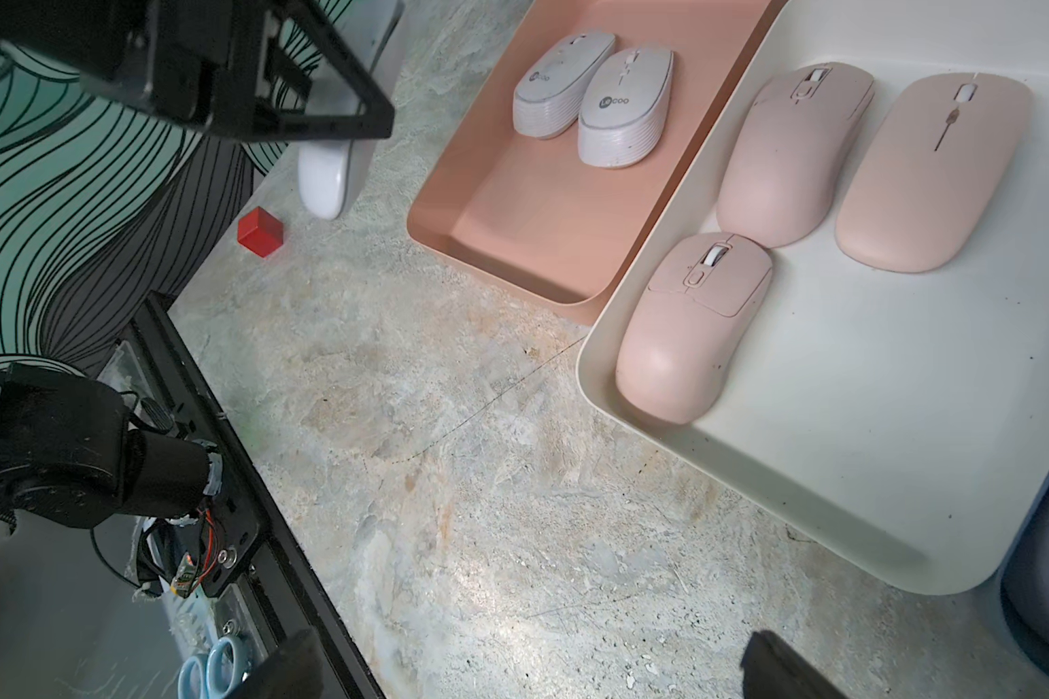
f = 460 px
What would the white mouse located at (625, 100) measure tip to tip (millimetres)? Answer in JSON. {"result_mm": 86}
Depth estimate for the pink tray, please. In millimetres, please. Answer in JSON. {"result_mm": 358}
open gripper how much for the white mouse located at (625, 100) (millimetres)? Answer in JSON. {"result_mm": 58}
